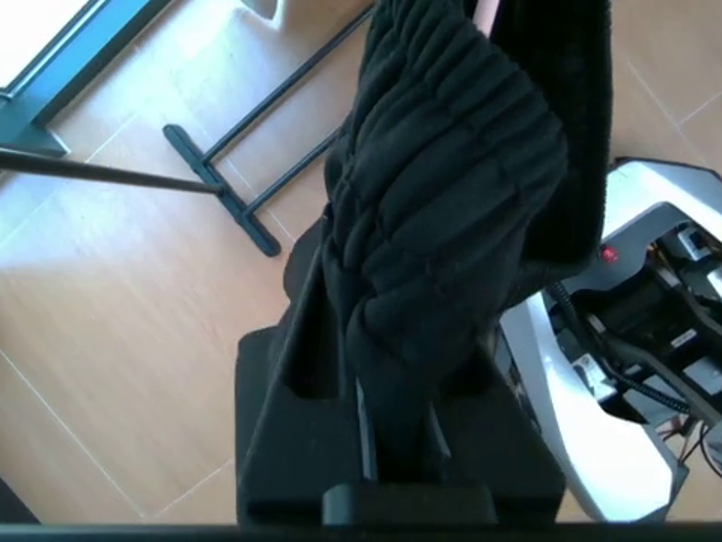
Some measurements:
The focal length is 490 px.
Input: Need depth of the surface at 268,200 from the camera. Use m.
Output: Around 1.19 m
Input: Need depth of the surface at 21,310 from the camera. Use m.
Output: Around 1.26 m
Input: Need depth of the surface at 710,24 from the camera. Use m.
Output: Around 1.10 m
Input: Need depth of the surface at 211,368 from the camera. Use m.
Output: Around 1.23 m
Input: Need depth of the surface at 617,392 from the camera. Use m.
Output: Around 0.97 m
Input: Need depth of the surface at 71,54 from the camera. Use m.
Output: Around 1.13 m
